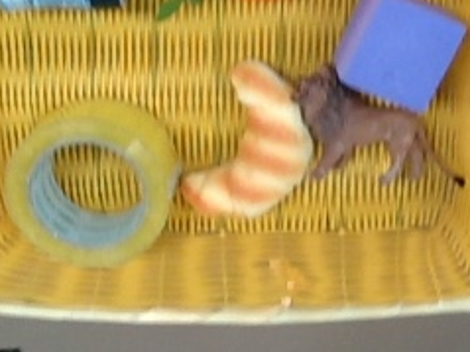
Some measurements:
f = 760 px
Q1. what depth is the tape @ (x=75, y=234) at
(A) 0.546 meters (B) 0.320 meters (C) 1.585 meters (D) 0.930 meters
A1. A

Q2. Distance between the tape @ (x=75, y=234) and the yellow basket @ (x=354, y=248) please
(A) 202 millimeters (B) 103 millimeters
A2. A

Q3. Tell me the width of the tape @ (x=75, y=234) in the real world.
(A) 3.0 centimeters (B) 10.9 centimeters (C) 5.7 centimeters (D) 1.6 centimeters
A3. B

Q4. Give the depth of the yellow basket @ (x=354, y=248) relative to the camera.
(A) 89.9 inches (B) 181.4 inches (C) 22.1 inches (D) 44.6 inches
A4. C

